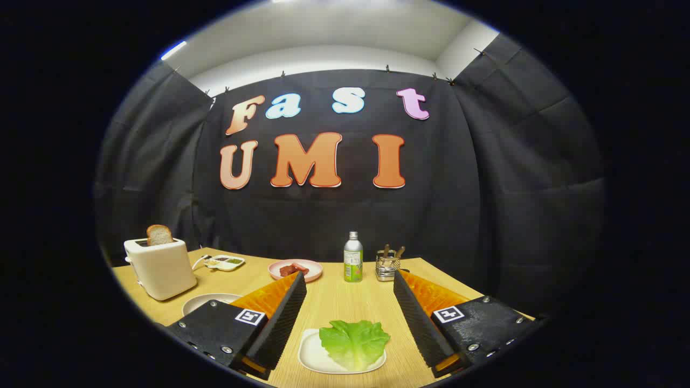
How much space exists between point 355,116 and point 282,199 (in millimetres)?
636

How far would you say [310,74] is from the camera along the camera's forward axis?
34.80 inches

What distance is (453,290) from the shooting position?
15.97 inches

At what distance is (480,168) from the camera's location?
29.02 inches

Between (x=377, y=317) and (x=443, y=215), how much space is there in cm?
65.4

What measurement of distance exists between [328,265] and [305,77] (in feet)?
4.295

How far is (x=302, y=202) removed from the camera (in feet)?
2.825

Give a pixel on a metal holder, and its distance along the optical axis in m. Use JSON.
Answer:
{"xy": [387, 266], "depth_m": 0.547}

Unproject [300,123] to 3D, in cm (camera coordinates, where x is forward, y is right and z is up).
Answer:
(86.9, -27.2, 49.5)

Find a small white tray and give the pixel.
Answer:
(312,358)

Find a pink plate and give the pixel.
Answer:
(314, 273)

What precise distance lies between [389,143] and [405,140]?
0.304 ft

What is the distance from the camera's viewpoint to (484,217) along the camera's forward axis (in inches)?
27.91

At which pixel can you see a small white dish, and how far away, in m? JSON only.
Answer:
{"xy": [225, 262], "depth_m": 0.549}

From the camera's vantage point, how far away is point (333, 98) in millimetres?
863

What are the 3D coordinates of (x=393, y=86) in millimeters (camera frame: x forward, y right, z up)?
(845, 273, 815)

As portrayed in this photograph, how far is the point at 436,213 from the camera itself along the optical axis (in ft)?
2.656

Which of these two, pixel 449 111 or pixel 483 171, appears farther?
pixel 449 111

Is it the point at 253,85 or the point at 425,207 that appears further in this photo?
the point at 253,85

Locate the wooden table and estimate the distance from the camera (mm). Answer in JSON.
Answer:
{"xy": [345, 299], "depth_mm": 428}

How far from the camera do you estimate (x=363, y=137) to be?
2.779 feet

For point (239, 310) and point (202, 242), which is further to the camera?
point (202, 242)
